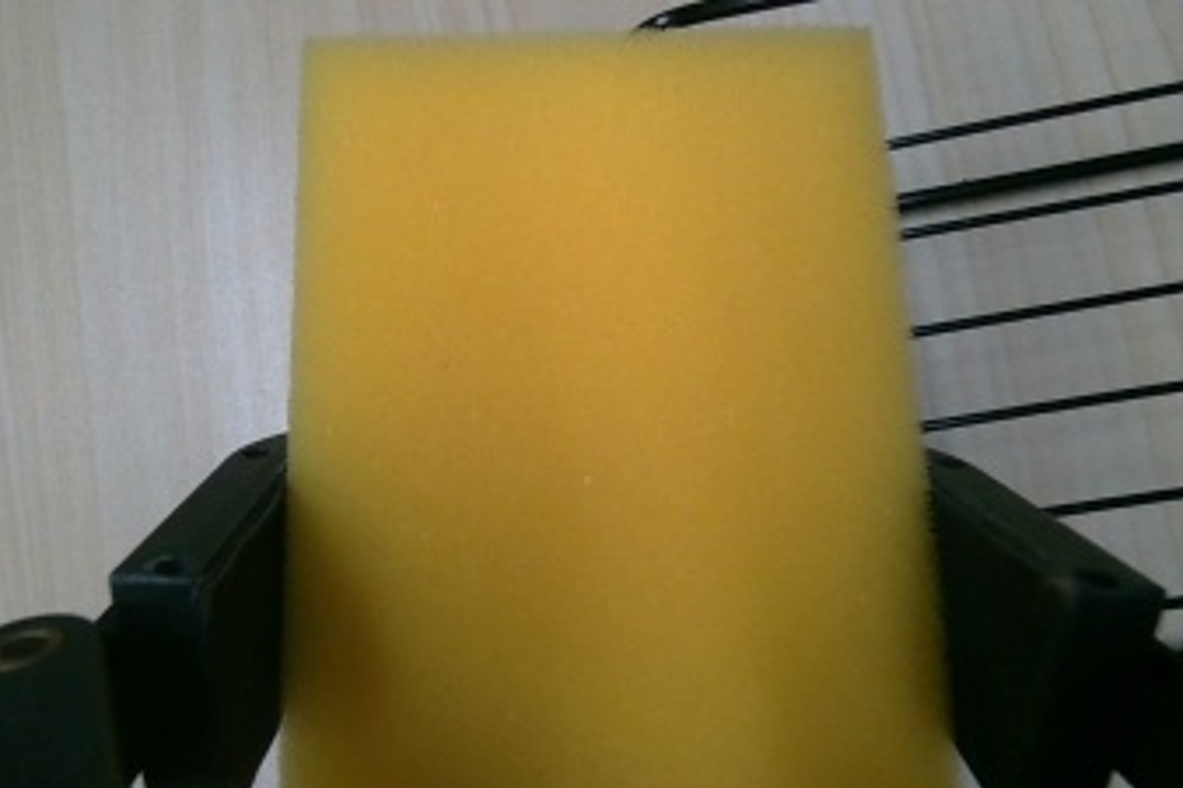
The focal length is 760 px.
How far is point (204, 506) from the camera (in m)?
0.075
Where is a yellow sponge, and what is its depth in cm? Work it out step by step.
Position in the image: (614, 656)
Edges: (292, 436), (915, 436)
Span in the image = 915 - 292 = 623 px
Physical span ~ 6.4 cm
Depth = focal length * physical span / span in the image = 760 * 6.4 / 623 = 7.8 cm
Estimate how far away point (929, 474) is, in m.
0.079
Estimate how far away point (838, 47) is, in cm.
7.9
